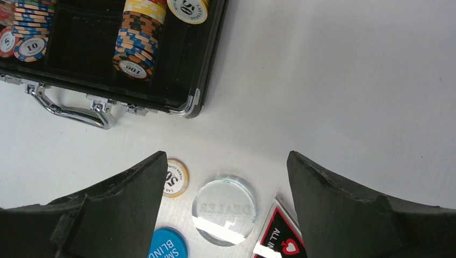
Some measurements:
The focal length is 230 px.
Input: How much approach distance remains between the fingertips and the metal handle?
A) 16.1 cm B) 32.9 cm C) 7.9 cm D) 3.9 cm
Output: C) 7.9 cm
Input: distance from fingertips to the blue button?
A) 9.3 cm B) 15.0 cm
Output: B) 15.0 cm
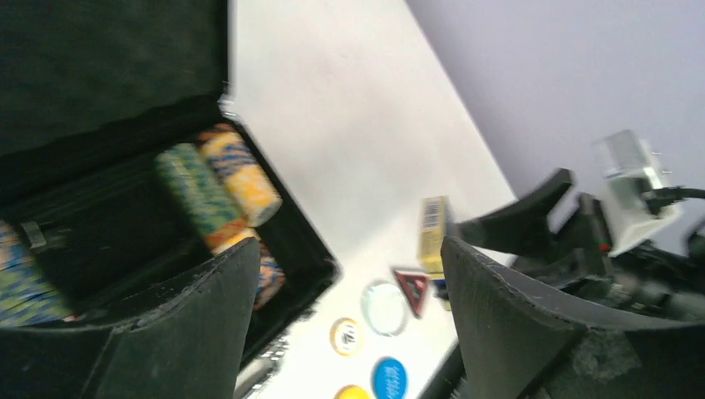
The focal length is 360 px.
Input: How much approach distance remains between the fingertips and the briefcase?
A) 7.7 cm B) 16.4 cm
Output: B) 16.4 cm
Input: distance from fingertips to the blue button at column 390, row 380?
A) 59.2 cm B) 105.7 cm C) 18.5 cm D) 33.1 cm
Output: D) 33.1 cm
